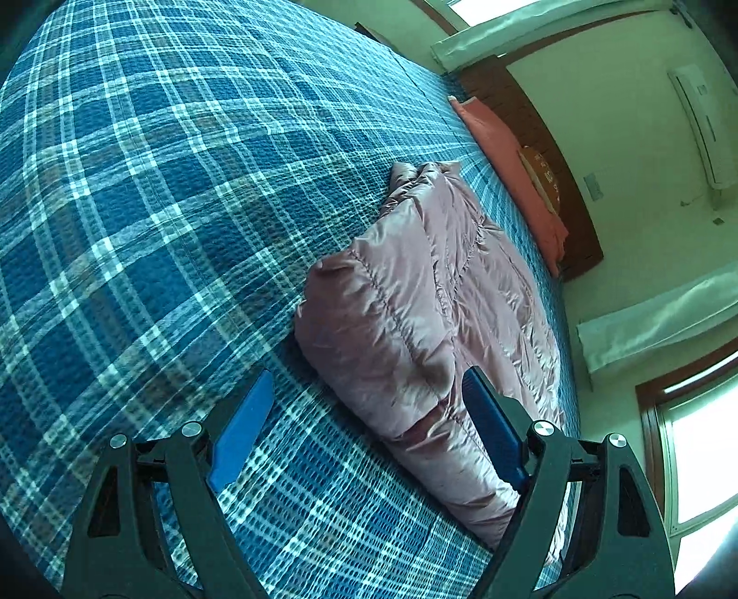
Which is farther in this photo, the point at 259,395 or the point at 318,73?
the point at 318,73

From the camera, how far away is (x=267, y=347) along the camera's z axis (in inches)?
4.50

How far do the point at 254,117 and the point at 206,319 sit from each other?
13.1 cm

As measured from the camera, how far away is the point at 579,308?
1.362 meters

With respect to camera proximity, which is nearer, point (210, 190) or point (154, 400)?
point (154, 400)

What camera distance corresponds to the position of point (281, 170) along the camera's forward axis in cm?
15.0

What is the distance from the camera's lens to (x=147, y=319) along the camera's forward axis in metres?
0.080

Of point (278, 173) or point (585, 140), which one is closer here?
point (278, 173)

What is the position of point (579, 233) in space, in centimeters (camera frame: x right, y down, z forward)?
(132.9, -41.7, 141.5)

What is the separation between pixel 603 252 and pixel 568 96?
3.444 ft

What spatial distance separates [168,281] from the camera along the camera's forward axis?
90 mm

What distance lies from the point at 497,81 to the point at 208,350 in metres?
1.820

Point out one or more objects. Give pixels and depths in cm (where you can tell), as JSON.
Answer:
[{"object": "pink quilted jacket", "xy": [415, 323]}, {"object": "dark wooden headboard", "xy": [554, 152], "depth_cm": 124.5}, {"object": "air conditioner", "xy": [701, 125]}, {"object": "bed", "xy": [139, 208], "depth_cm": 8.4}]

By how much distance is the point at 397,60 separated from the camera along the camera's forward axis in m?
0.611

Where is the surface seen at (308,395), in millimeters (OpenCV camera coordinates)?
(-27, 43, 122)

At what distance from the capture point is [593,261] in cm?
145.4

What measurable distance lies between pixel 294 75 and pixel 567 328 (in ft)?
4.908

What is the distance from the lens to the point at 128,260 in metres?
0.078
